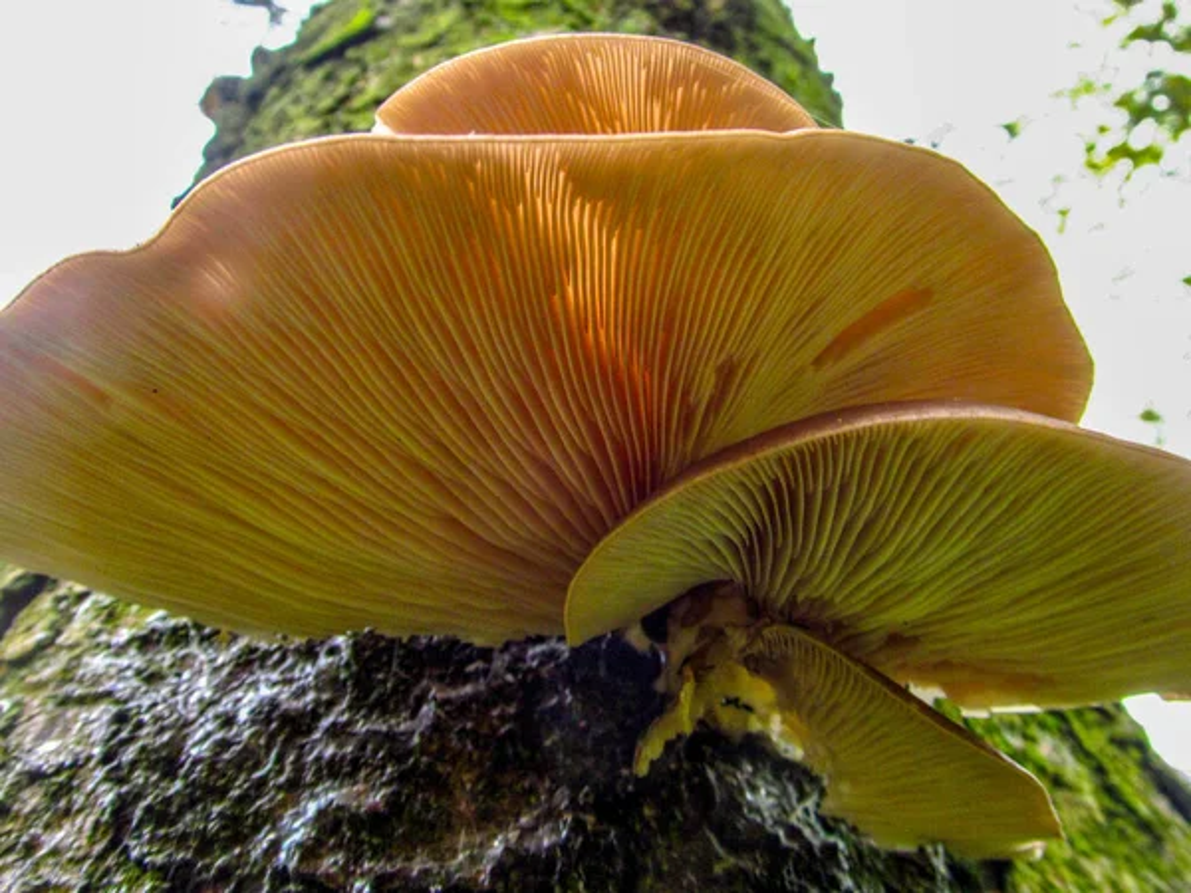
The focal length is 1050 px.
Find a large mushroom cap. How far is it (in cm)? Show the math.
Pixel: (588, 90)
Opposite edges: (382, 106), (794, 102)
Span in pixels = √((794 − 382)² + (106 − 102)²) = 412 px
True span ≈ 7.0 cm
Distance from the camera = focal length × true span ÷ span in pixels = 1050 × 7.0 ÷ 412 = 17.8 cm
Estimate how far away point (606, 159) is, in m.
0.12
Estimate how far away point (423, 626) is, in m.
0.17
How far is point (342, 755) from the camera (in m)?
0.15
